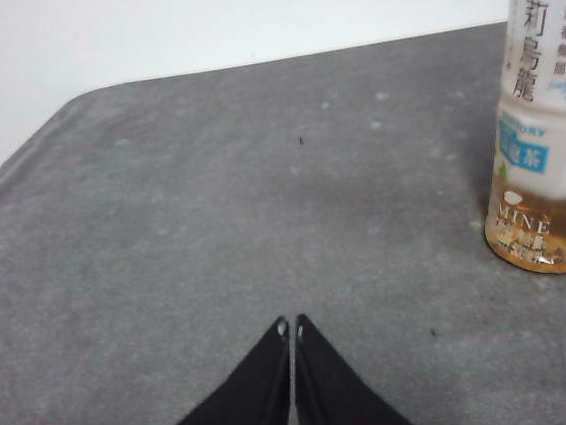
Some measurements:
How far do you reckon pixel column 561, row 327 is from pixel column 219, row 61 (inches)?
22.5 in
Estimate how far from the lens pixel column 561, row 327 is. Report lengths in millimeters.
232 mm
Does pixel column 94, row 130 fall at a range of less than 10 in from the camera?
No
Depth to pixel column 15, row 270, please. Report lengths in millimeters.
367 mm
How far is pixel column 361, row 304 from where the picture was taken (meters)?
0.270 m
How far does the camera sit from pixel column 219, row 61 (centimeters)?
67.4 cm
